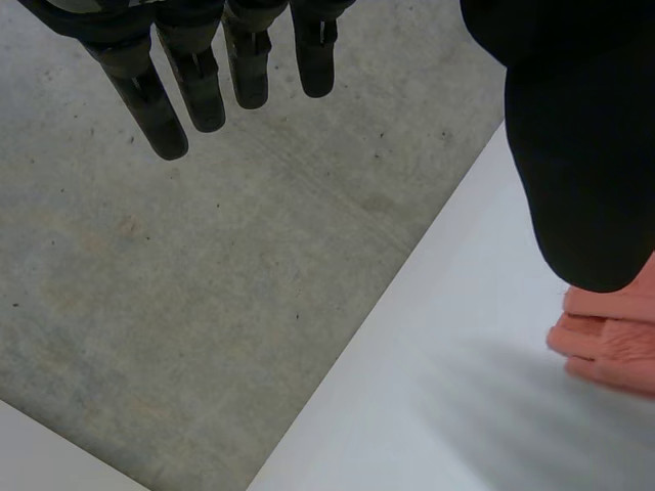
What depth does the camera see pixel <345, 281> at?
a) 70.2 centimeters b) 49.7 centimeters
a)
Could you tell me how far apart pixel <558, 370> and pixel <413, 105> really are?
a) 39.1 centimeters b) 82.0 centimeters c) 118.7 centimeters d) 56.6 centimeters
d)
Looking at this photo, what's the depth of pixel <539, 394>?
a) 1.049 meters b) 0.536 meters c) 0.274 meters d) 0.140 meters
c)
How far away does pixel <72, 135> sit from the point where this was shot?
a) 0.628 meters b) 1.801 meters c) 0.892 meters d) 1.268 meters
a)
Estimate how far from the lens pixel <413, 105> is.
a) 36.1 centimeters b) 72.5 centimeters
b)
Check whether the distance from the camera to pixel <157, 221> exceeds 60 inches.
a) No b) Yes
a)
